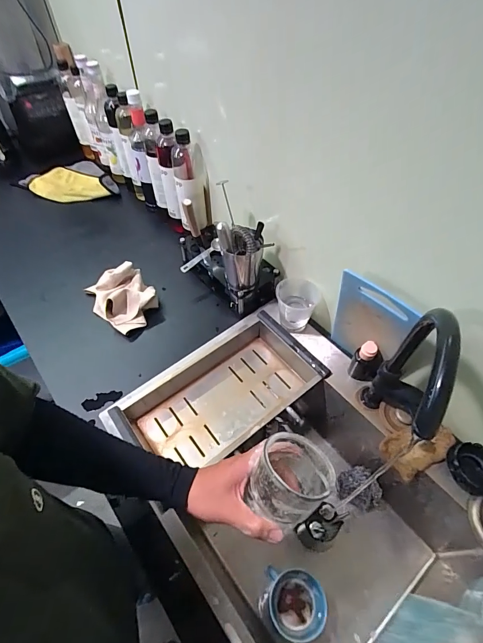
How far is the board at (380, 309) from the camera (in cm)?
59.6
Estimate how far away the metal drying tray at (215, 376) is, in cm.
67.6
